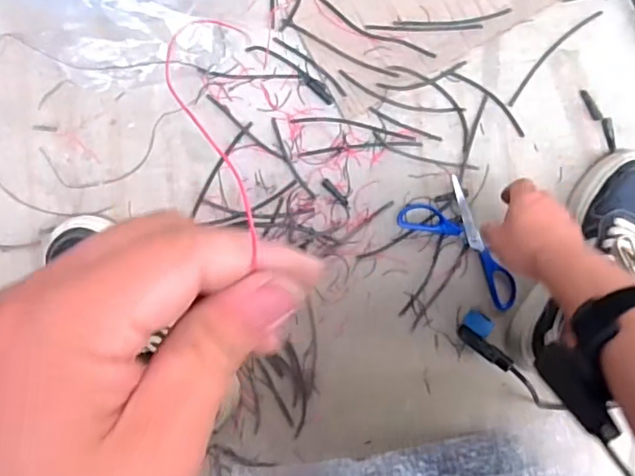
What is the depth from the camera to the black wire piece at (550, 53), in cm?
66.6
